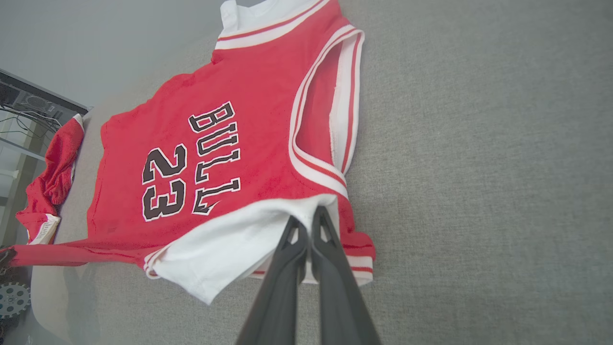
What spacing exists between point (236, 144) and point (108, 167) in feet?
0.859

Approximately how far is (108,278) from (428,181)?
1.271ft

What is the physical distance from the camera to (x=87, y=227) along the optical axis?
0.340m

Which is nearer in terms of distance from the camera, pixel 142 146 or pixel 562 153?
pixel 562 153

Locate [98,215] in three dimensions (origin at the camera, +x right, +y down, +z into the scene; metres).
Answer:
(-0.296, 0.033, 0.331)

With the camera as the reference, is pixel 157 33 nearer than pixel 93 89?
Yes

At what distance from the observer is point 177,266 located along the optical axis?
0.136m

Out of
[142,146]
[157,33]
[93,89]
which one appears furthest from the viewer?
[93,89]

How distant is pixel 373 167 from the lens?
170mm

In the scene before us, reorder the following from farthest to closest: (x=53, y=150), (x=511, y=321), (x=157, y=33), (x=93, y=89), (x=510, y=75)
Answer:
1. (x=93, y=89)
2. (x=157, y=33)
3. (x=53, y=150)
4. (x=510, y=75)
5. (x=511, y=321)

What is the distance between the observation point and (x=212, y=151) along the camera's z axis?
0.801ft

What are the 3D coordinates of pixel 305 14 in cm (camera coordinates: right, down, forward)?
(0.1, -17.6, 23.0)

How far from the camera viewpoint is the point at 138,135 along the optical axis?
328mm

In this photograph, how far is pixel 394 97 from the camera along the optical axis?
0.176 metres

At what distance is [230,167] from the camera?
227mm

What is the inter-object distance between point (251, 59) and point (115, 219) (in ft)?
0.881

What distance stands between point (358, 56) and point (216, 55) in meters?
0.177

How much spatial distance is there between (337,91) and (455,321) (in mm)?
178

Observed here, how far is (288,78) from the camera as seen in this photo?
8.73 inches

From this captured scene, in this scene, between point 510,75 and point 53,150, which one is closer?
point 510,75

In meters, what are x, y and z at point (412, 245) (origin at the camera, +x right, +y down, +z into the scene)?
(0.068, 0.034, 0.149)

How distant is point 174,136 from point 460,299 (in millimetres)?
316

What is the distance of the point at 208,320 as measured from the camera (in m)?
0.209
